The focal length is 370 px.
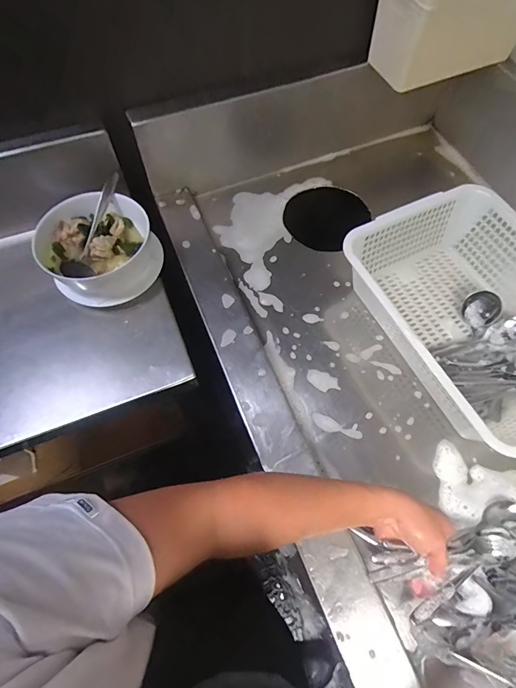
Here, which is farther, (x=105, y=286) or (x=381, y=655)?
(x=105, y=286)

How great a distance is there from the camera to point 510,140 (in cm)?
74.3

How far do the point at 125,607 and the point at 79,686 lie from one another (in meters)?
0.056

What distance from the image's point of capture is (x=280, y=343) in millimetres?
633

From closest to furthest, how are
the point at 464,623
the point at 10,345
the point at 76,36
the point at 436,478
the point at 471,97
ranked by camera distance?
the point at 76,36 → the point at 464,623 → the point at 436,478 → the point at 10,345 → the point at 471,97

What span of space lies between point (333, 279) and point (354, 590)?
1.569 feet

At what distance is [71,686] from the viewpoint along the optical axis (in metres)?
0.185

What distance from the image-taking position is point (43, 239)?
2.038ft

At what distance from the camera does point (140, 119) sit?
597 millimetres

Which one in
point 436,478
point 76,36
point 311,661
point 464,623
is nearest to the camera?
point 76,36

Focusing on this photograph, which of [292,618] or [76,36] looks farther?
[292,618]

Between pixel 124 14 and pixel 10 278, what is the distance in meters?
0.486

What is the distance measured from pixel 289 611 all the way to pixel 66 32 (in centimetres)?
140.6

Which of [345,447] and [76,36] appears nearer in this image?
[76,36]

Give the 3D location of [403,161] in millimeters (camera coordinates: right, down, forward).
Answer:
(322, -405, 814)

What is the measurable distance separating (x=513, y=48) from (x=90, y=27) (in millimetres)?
711

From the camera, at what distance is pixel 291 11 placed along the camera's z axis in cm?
57.7

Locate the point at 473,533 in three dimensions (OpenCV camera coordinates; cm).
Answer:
(28.8, 25.3, 49.1)

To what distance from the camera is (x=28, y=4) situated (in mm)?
285

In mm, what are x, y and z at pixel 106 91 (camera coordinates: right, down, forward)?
(-226, -377, 550)

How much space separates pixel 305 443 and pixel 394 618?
245 mm

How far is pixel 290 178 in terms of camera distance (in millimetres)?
790

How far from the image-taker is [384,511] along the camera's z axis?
437 millimetres
